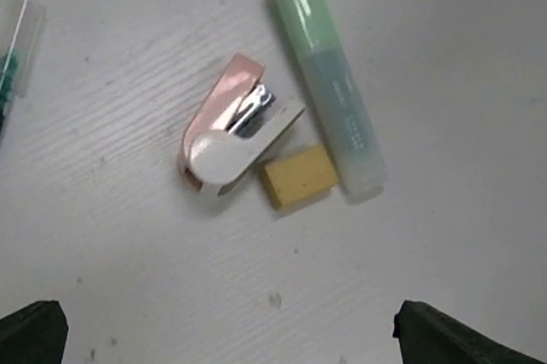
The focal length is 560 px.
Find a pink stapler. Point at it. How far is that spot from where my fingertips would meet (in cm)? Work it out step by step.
Where the fingertips would meet: at (230, 313), depth ≈ 14.9 cm
Pink stapler: at (227, 137), depth ≈ 25.0 cm
Ahead = object depth − fingertip depth = 25.0 − 14.9 = 10.1 cm
Right of the fingertips ≈ -0.5 cm
Down from the fingertips ≈ -6.7 cm
Distance = √(ahead² + right² + down²) = √(10.1² + (-0.5)² + (-6.7)²) = 12.1 cm
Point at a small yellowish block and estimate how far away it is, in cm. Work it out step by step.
Location: (297, 179)
Edges: (265, 190), (331, 163)
Size in the image = √((331 − 265)² + (190 − 163)²) = 71 px
True size ≈ 3.6 cm
Depth = focal length × true size ÷ size in the image = 560 × 3.6 ÷ 71 = 28.4 cm
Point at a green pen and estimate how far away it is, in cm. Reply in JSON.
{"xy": [27, 14], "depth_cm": 26.3}
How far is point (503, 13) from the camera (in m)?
0.319
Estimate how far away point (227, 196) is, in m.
0.274
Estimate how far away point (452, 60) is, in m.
0.309
